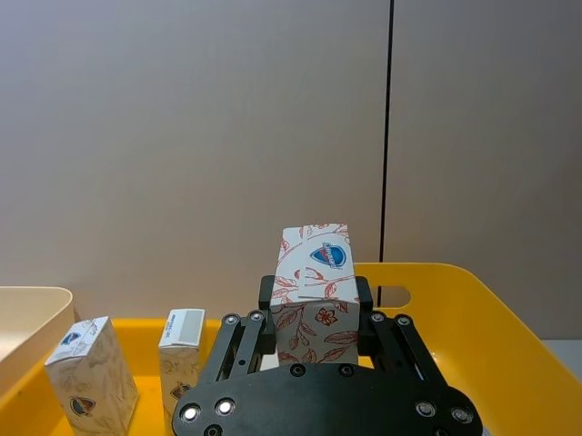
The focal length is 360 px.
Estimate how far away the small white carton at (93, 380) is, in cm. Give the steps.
Physical size: about 6.8 cm
Edges: (56, 395), (128, 367)
Size in the image = sqrt((128 - 56)^2 + (395 - 367)^2) = 77 px
Depth = focal length * physical size / size in the image = 360 * 6.8 / 77 = 31.8 cm
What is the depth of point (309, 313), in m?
0.146
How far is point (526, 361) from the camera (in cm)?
29.4
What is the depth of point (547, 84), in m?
0.375
